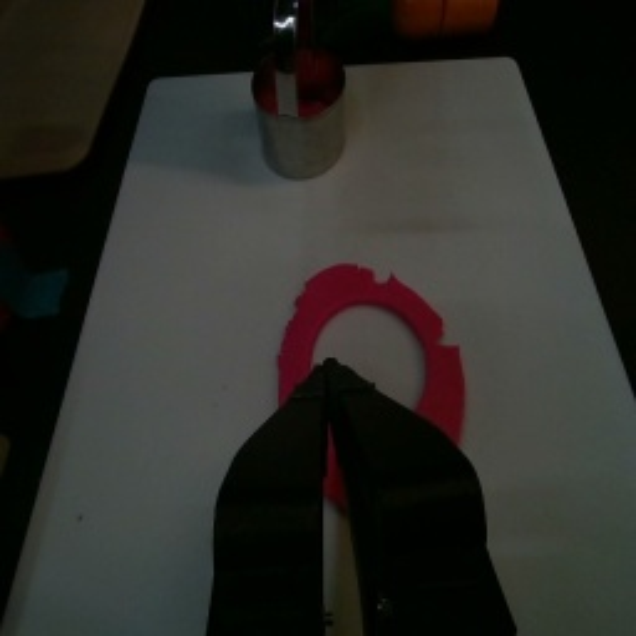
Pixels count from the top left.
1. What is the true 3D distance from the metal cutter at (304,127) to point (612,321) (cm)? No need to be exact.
Roughly 19 cm
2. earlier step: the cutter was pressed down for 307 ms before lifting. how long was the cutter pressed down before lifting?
it was pressed down for 307 ms.
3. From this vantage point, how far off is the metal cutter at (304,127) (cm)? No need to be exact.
Roughly 24 cm
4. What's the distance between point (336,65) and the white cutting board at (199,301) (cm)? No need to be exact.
Roughly 14 cm
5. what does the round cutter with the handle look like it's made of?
shiny metal
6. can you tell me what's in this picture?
a dark two-fingered gripper is over a flat pinkish-red ring on a white board, with a round metal cutter with a handle near the far edge.
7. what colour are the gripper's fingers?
black
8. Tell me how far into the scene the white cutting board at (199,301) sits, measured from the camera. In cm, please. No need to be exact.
Roughly 22 cm
